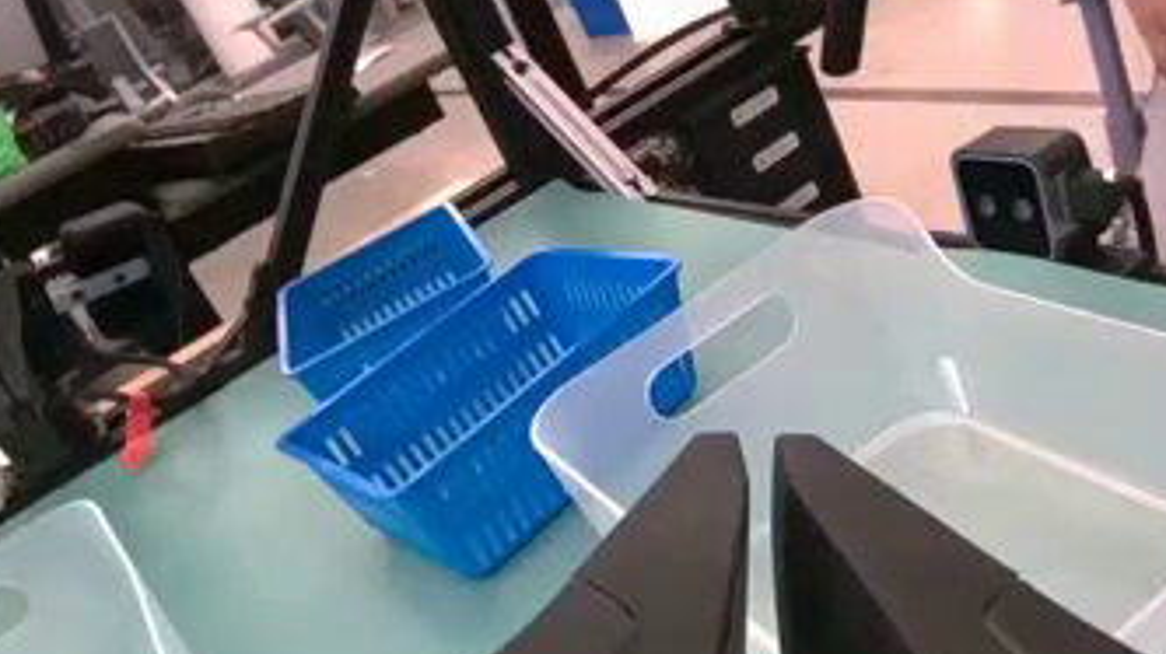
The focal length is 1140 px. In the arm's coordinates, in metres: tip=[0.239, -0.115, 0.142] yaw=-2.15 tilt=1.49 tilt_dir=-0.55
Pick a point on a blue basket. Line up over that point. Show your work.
Blue basket: at (484, 477)
Going straight down, the gripper lands: below the picture
Gap right in the picture: about -0.136 m
Gap up in the picture: about 0.260 m
Picture right, in the arm's axes = (cos(yaw), sin(yaw)) = (cos(-2.15), sin(-2.15)) = (-0.547, -0.837)
Picture up, in the arm's axes = (-sin(yaw), cos(yaw)) = (0.837, -0.547)
Move = gap right * picture right + gap up * picture up = -0.136 * (-0.547, -0.837) + 0.260 * (0.837, -0.547) = (0.292, -0.028) m
Goal = tip + move = (0.239, -0.115) + (0.292, -0.028) = (0.531, -0.143) m
Length of the move = sqrt(0.292^2 + (-0.028)^2) = 0.293 m
Lined up before the move (within 0.02 m)? 0.293 >= 0.02, so no
